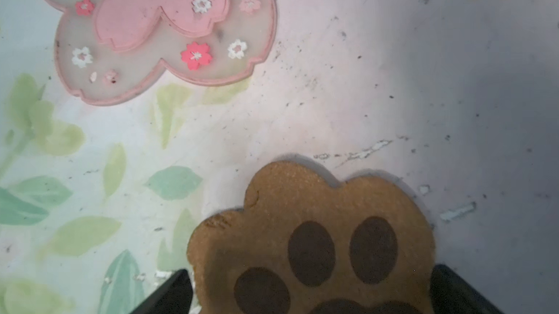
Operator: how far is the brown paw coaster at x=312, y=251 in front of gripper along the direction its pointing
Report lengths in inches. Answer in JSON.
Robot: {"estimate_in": 0.5}
